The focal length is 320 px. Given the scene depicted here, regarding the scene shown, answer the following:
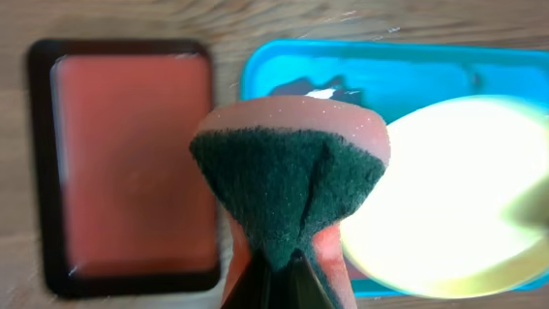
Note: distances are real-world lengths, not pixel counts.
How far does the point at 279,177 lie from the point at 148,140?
31.5cm

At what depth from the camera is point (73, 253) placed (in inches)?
14.13

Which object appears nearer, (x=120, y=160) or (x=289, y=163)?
(x=289, y=163)

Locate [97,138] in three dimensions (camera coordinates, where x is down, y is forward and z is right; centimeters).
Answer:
(-1.9, 35.3, -19.9)

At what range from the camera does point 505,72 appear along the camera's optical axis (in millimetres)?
391

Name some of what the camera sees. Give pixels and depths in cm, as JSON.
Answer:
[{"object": "teal tray", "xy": [431, 70], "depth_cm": 38.3}, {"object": "sponge", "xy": [290, 171], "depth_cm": 7.9}]

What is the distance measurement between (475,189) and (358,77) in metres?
0.19

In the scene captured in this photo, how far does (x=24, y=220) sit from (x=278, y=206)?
1.322ft

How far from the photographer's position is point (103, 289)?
0.35m

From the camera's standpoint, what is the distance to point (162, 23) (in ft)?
1.16

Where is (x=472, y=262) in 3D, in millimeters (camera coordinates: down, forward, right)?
(97, 278, 177)

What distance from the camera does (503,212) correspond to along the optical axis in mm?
247

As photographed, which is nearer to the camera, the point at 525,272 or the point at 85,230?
the point at 525,272

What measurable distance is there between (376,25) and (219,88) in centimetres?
20.3

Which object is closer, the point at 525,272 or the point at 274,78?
the point at 525,272

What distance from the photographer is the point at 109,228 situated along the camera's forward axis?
14.23 inches

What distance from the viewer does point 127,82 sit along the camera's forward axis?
35.1cm

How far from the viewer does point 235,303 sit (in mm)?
62
